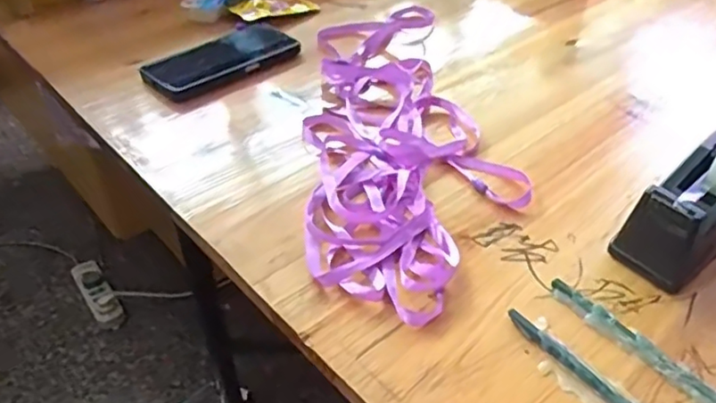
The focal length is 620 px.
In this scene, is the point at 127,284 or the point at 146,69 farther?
the point at 127,284

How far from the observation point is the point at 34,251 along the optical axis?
1.570 meters

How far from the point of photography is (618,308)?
0.428 m

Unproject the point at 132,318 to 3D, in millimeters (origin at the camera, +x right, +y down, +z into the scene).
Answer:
(-494, 259, 1388)

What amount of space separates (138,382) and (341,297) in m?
0.989

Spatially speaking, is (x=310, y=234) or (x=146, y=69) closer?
(x=310, y=234)

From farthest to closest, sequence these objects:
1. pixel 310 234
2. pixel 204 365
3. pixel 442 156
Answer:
1. pixel 204 365
2. pixel 442 156
3. pixel 310 234

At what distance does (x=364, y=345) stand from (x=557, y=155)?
28.7cm

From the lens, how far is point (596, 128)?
0.606 meters

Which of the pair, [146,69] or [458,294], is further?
[146,69]

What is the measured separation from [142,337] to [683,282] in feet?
3.839

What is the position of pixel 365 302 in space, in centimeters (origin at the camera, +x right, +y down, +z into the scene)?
(0.5, 7.1, 43.0)

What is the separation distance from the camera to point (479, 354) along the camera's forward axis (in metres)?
0.398

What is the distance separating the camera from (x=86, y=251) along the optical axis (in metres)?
1.490

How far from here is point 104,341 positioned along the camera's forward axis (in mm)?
1351

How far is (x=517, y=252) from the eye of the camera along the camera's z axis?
0.470 m

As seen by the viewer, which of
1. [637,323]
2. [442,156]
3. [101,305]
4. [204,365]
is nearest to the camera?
[637,323]

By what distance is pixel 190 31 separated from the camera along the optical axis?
0.779 m

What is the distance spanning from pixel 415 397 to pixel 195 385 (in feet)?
3.169

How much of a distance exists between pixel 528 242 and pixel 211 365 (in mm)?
923

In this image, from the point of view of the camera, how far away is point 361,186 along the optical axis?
526mm

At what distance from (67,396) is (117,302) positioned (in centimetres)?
22.1

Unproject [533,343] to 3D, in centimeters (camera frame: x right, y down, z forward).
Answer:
(11.6, 9.4, 39.9)
